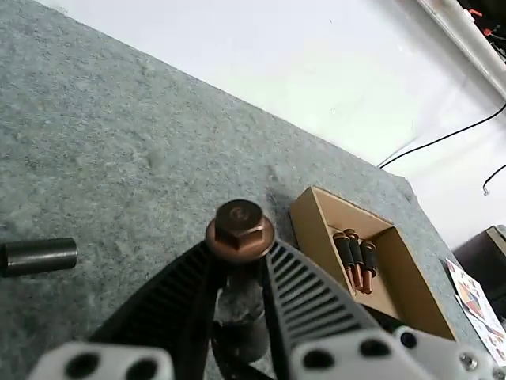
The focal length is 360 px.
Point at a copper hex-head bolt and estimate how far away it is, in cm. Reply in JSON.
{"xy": [239, 235], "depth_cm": 11.0}
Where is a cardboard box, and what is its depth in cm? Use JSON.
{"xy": [401, 294], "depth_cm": 40.2}
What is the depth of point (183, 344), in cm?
8.0
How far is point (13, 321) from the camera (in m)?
0.17
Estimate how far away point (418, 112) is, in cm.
66.2
